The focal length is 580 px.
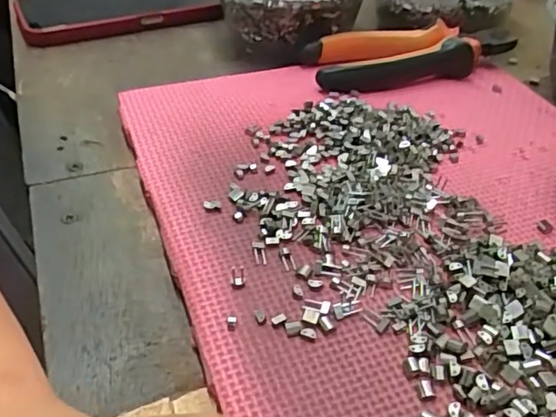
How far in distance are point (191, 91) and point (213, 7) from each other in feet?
0.487

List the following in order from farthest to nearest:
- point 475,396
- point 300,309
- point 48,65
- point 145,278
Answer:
point 48,65 > point 145,278 > point 300,309 > point 475,396

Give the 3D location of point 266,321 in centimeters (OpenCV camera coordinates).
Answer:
(-0.5, 4.7, 24.1)

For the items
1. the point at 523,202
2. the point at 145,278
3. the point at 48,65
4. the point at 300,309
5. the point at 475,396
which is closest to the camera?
the point at 475,396

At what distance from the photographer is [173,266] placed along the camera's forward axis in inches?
10.54

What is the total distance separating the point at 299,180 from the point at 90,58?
23.2cm

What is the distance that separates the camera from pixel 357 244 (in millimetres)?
276

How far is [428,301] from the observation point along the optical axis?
0.249 metres

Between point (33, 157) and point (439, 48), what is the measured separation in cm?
27.3

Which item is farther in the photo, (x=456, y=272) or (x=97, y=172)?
(x=97, y=172)

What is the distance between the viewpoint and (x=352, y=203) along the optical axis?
292 mm

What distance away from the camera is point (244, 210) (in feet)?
0.950

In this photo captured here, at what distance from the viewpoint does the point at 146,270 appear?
0.920 ft

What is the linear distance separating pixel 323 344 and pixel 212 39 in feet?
1.066

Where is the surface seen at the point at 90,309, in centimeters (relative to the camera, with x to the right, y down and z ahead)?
(-8.5, 4.6, 26.1)

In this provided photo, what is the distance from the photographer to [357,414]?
0.699 ft

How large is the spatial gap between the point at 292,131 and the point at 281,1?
11.2 cm

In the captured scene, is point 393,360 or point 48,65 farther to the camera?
point 48,65

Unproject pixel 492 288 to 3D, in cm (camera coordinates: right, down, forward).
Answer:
(9.5, 3.5, 25.5)

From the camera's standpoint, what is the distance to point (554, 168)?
33.3cm

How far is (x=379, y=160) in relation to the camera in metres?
0.319

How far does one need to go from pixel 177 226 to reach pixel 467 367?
148mm

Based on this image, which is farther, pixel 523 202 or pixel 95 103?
pixel 95 103
